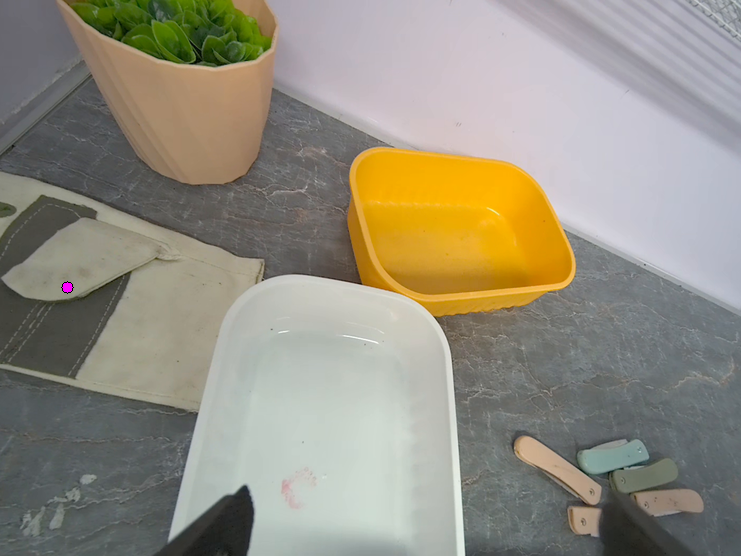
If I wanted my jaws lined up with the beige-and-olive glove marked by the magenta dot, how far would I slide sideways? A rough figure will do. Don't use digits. left by twenty-four centimetres
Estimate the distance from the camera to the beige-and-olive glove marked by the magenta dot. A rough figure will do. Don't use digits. twenty-five centimetres
